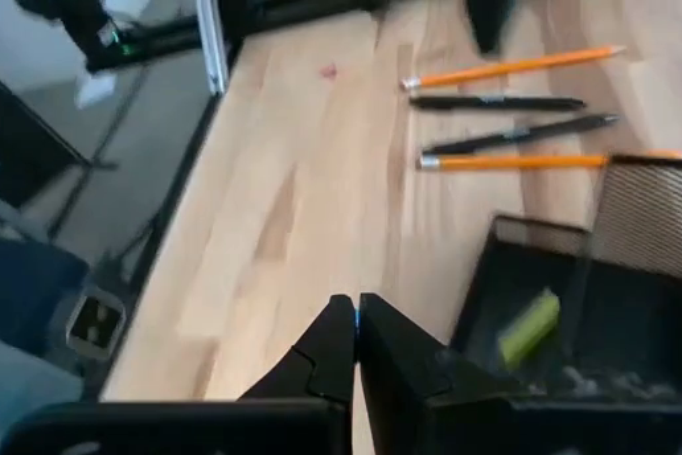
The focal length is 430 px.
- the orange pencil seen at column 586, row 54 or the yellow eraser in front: the yellow eraser
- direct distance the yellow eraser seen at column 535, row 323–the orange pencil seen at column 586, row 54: 256 millimeters
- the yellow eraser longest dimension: 50 millimeters
